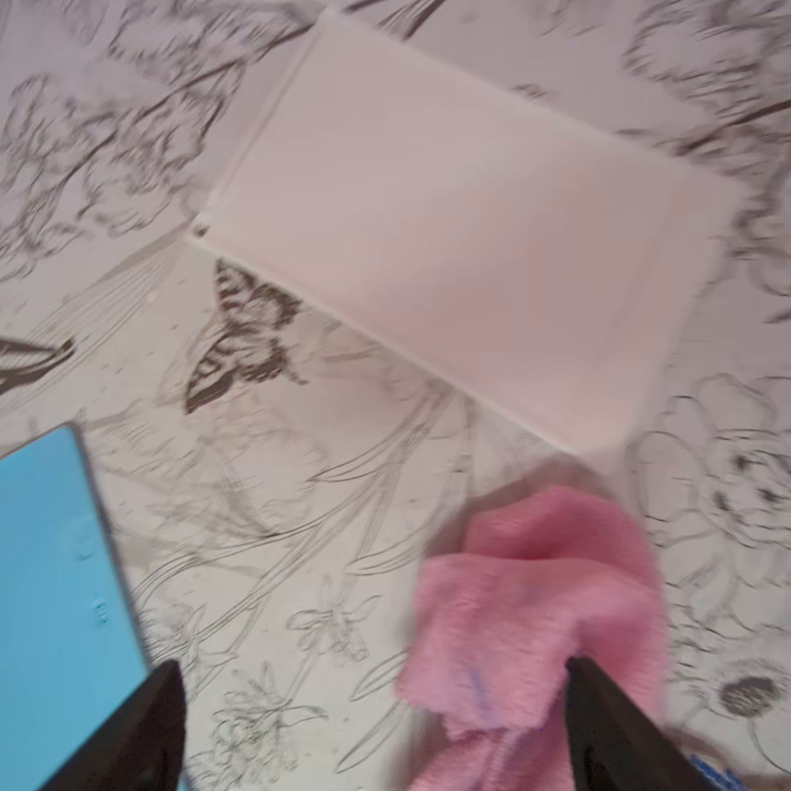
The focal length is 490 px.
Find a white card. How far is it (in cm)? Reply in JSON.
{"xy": [459, 258], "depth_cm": 26.0}
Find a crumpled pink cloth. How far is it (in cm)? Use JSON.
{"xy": [513, 623], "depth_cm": 18.1}
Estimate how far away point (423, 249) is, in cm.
26.3
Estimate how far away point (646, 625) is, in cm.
17.6
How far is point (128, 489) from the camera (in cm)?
26.1
